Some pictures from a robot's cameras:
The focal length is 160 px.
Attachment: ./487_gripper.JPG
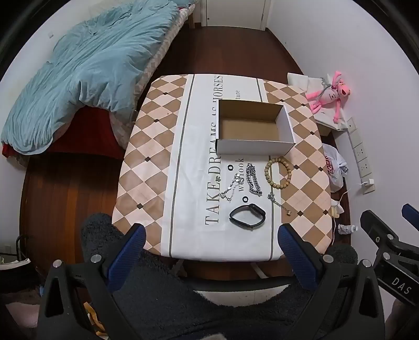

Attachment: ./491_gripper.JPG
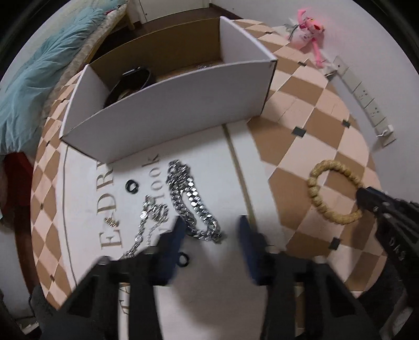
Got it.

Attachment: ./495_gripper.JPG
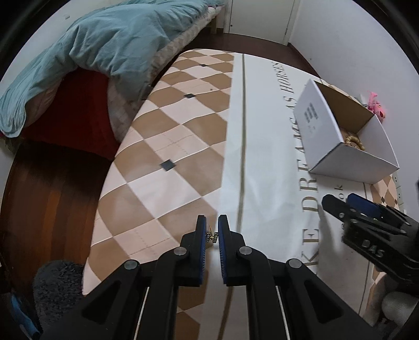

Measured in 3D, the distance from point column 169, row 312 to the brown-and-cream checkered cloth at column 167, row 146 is 0.170 m.
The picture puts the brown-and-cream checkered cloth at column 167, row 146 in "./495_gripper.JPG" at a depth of 0.182 m.
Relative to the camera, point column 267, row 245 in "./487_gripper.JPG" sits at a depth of 0.320 m.
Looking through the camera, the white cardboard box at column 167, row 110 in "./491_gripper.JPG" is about 0.111 m away.
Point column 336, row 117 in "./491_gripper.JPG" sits 0.147 m from the camera.
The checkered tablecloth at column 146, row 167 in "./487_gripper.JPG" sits 0.377 m from the camera.
